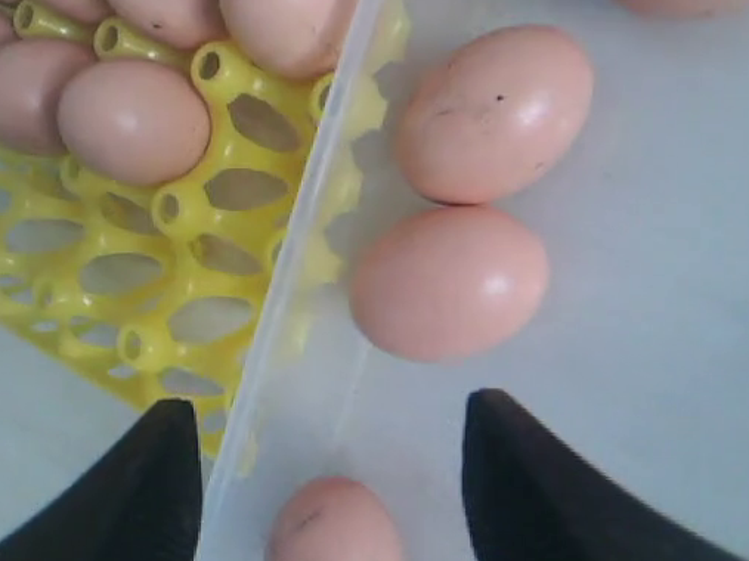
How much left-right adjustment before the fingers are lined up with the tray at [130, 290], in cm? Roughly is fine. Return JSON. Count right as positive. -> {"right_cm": -7}
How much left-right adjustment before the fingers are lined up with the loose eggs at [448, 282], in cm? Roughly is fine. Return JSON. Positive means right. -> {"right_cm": 3}
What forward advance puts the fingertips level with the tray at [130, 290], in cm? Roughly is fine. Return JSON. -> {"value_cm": 16}
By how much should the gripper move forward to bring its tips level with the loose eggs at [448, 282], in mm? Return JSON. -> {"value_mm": 75}
